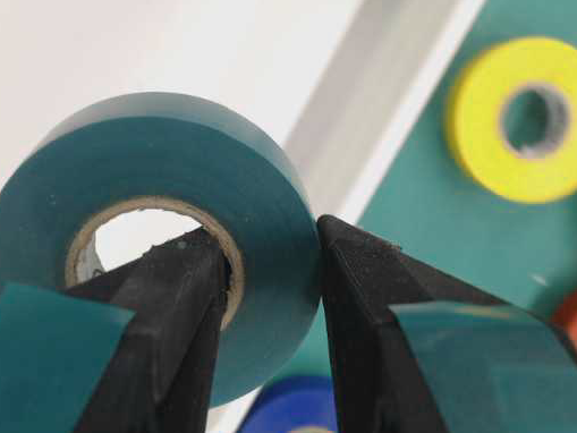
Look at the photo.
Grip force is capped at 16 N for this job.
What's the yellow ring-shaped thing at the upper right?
It's a roll of yellow tape.
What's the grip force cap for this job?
The grip force is capped at 16 N.
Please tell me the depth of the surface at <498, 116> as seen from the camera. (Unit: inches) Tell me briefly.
The estimated depth of the surface at <498, 116> from the camera is 13.2 in.
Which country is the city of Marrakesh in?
Morocco
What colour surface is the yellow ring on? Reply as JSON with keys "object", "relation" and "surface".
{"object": "yellow ring", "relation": "on", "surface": "green surface"}
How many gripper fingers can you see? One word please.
Two
